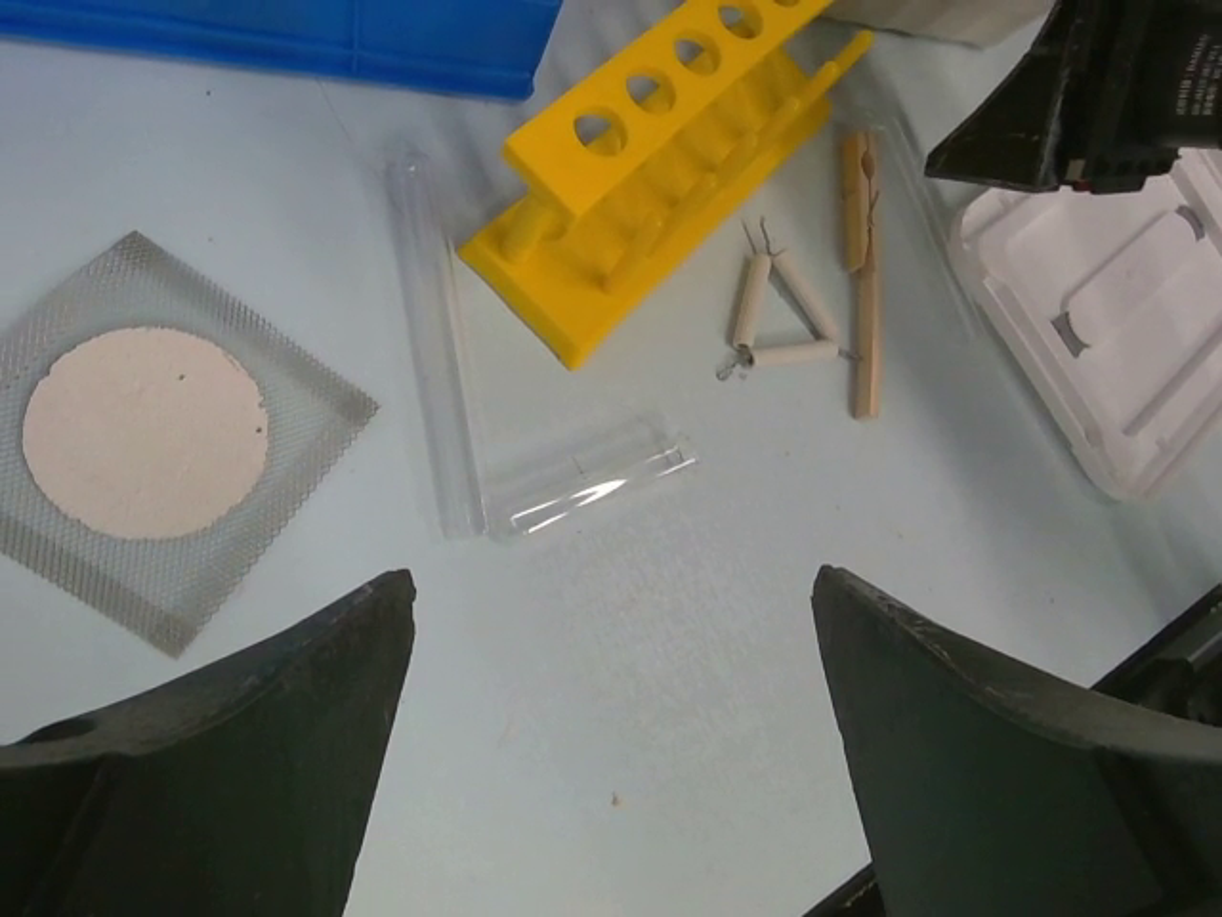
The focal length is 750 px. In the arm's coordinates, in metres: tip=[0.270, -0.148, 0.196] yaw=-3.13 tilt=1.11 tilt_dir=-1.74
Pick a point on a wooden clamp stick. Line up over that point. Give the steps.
Wooden clamp stick: at (860, 148)
Where the gripper would land: (465, 586)
Error right in the picture ≈ 0.219 m
Error up in the picture ≈ 0.257 m
Picture right, in the arm's axes = (cos(yaw), sin(yaw)) = (cos(-3.13), sin(-3.13)) = (-1.000, -0.012)
Picture up, in the arm's axes = (-sin(yaw), cos(yaw)) = (0.012, -1.000)
Move = error right · picture right + error up · picture up = 0.219 · (-1.000, -0.012) + 0.257 · (0.012, -1.000) = (-0.216, -0.260) m
New position = tip + move = (0.270, -0.148) + (-0.216, -0.260) = (0.054, -0.408) m
Distance to move = √((-0.216)² + (-0.260)²) = 0.338 m
Already lined up (within 0.02 m)? 0.338 ≥ 0.02, so no
